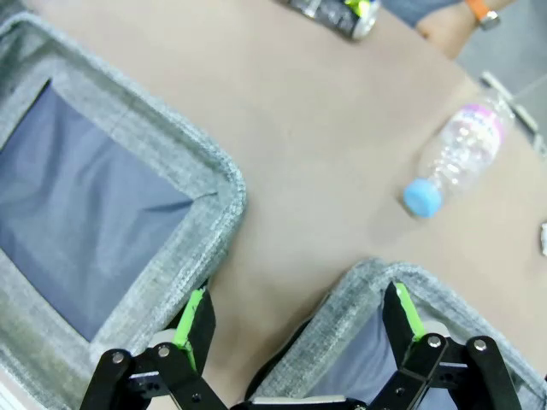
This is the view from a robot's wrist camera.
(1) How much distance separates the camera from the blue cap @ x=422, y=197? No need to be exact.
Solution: About 23 cm.
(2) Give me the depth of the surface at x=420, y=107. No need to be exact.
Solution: The depth is 28 cm.
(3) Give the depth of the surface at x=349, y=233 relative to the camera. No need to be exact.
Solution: Close to 26 cm.
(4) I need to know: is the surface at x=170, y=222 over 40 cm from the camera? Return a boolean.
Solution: false
